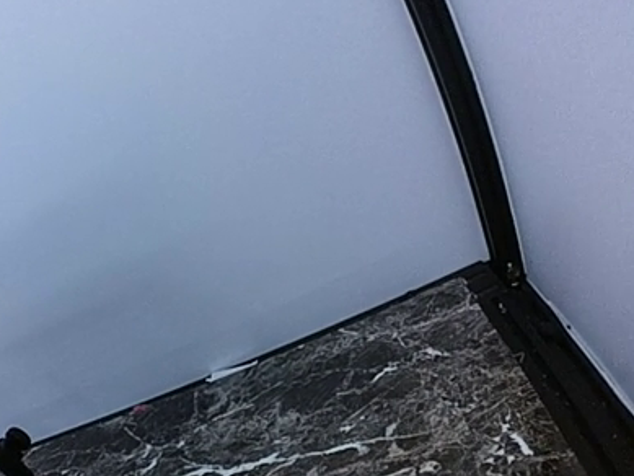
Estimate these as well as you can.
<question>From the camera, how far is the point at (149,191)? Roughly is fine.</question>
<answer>Approximately 53 cm.</answer>
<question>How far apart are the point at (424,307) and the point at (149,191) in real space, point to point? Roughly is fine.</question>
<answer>They're about 30 cm apart.</answer>
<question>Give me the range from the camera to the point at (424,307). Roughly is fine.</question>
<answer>The camera is 57 cm from the point at (424,307).</answer>
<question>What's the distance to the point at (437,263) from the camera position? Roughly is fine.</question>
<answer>Depth: 62 cm.</answer>
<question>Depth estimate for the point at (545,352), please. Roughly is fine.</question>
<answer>47 cm, roughly.</answer>
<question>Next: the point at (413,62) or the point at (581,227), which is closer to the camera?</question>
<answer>The point at (581,227) is closest.</answer>
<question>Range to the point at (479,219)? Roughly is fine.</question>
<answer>About 61 cm from the camera.</answer>
